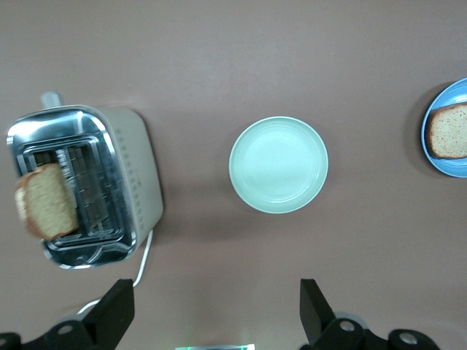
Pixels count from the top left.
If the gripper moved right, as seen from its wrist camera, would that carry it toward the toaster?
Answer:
no
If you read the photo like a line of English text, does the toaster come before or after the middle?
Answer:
before
